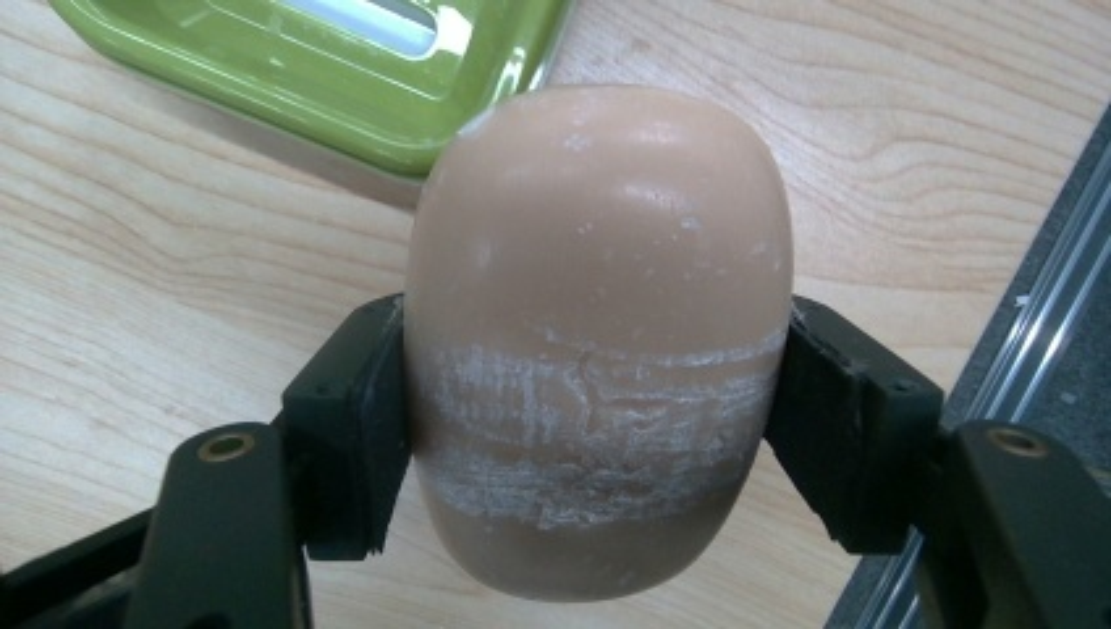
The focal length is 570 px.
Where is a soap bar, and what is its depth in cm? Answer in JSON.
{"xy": [598, 273], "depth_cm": 7.2}
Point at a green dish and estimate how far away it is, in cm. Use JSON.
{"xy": [365, 72], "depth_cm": 12.8}
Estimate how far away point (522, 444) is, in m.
0.079
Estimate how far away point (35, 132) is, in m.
0.136
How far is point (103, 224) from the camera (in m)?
0.140
